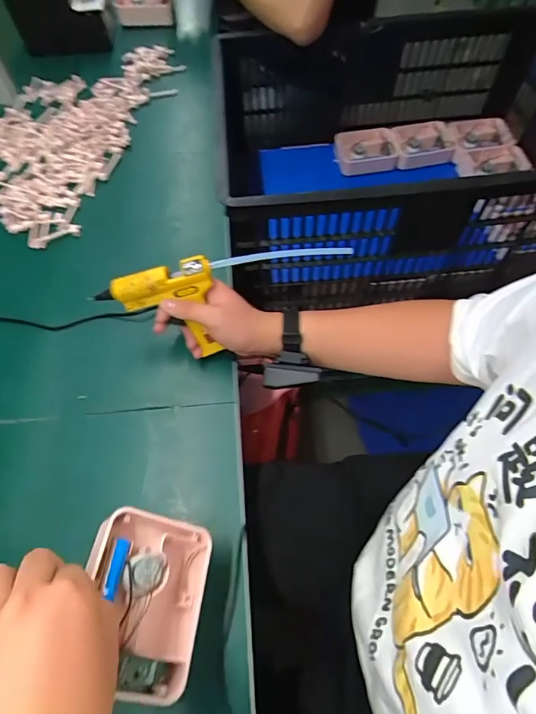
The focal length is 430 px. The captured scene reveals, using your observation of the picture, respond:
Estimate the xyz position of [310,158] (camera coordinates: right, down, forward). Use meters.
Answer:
(0.100, -0.472, 0.995)

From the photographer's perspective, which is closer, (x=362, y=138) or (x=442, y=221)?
(x=442, y=221)

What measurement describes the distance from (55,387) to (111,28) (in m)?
0.844

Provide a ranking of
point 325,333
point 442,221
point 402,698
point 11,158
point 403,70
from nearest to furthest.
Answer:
point 402,698 < point 325,333 < point 442,221 < point 11,158 < point 403,70

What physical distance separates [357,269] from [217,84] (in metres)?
0.497

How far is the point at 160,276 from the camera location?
0.493 metres

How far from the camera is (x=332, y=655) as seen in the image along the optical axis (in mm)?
528

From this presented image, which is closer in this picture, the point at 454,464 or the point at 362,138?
the point at 454,464

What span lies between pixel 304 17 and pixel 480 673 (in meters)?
0.995

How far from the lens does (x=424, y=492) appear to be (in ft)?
1.401

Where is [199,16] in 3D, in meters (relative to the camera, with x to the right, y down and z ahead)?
(-0.172, -0.854, 1.028)

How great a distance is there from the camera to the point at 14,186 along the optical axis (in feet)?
2.315

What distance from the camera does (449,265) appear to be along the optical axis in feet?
2.562

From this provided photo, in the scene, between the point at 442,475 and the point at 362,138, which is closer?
the point at 442,475

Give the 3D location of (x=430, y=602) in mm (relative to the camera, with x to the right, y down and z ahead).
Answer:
(133, 201, 360)

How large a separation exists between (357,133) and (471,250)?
439mm

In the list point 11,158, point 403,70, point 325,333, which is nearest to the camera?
point 325,333

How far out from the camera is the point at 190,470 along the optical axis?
0.513 m

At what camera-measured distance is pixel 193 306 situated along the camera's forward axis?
49.7cm

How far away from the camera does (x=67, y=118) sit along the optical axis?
783 millimetres

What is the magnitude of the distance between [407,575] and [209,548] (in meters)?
0.186

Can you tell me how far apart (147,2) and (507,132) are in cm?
87.0

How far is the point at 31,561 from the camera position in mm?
303
